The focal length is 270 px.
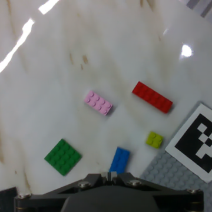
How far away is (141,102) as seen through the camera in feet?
1.054

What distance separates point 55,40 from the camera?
0.328 metres

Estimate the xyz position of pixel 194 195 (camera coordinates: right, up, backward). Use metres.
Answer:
(0.041, -0.042, -0.123)

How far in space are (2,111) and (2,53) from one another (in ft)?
0.228

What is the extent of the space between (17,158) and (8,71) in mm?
105

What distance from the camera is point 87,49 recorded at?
326 millimetres

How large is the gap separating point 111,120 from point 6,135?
127mm

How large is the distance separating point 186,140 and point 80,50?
16.7 cm

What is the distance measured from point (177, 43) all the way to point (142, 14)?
5.5 centimetres

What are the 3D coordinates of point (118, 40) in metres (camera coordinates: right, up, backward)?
(0.015, 0.080, -0.325)

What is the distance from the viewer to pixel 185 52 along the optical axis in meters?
0.322

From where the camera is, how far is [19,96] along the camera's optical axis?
1.072 ft

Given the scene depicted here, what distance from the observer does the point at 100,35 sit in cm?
32.6

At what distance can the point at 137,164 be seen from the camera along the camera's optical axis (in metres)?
0.319

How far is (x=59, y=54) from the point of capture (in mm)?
327

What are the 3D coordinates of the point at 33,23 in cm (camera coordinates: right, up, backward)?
(-8.8, 10.1, -32.9)

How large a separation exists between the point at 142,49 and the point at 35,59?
13.1 centimetres

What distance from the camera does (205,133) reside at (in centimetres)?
31.4
